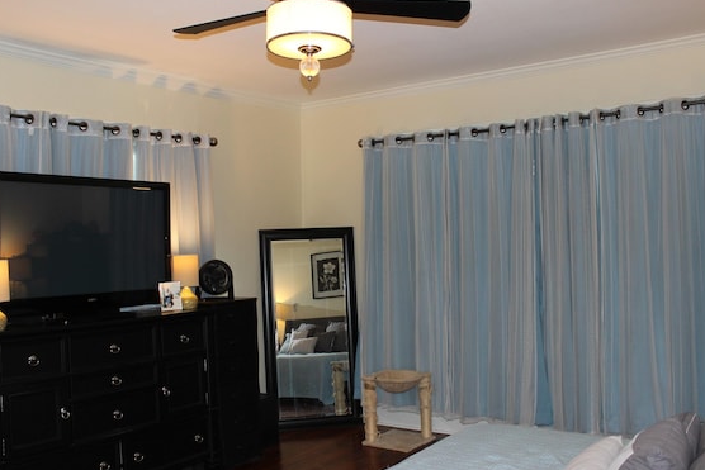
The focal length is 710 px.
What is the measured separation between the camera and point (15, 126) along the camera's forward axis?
398 centimetres

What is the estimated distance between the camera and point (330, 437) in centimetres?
524

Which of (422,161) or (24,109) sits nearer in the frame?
(24,109)

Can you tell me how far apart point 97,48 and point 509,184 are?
9.32 feet

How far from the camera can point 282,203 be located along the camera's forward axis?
5938mm

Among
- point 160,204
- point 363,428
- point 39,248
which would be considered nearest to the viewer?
point 39,248

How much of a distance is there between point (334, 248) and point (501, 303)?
146 centimetres

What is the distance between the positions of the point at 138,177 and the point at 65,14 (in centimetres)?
128

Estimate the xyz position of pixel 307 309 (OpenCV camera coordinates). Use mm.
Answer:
(-357, 592, 5640)

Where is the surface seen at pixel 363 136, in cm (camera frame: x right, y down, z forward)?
(9, -80, 581)

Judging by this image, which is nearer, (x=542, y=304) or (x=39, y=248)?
(x=39, y=248)

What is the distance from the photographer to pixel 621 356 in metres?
4.54

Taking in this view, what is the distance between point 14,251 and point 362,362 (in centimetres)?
279

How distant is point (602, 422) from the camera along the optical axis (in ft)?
15.1

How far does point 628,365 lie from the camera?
4.52m

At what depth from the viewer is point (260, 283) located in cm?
566

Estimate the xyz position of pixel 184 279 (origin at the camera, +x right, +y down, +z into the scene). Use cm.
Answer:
(-108, 29, 456)

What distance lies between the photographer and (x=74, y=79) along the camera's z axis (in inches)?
172

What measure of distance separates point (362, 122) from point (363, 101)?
0.16 m

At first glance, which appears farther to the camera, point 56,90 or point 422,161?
point 422,161

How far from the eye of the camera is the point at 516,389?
493cm

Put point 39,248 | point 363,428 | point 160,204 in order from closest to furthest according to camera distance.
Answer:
point 39,248 → point 160,204 → point 363,428

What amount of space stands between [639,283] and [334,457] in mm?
2269
